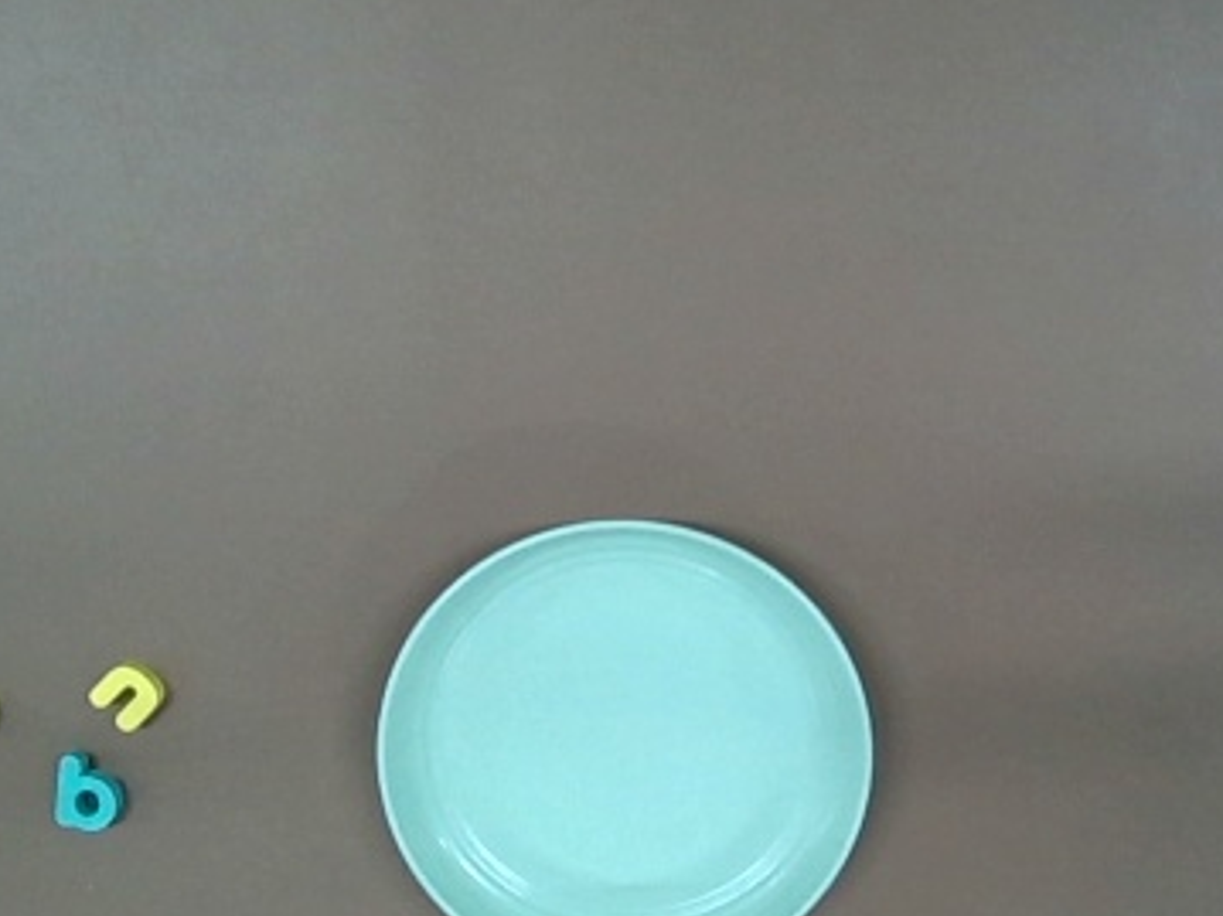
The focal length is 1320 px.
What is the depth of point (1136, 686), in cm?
55.2
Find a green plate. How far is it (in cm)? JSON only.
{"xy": [628, 747], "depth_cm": 55.0}
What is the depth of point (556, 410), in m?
0.525
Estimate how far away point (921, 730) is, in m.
0.555
